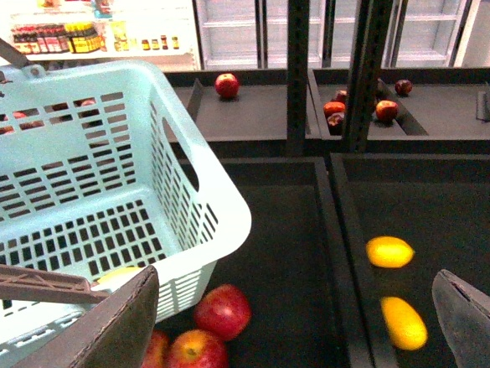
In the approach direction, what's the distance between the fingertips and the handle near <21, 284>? 5.2 cm.
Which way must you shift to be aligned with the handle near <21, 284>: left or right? Left.
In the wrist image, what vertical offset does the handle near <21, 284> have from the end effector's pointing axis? Down 5.3 cm.
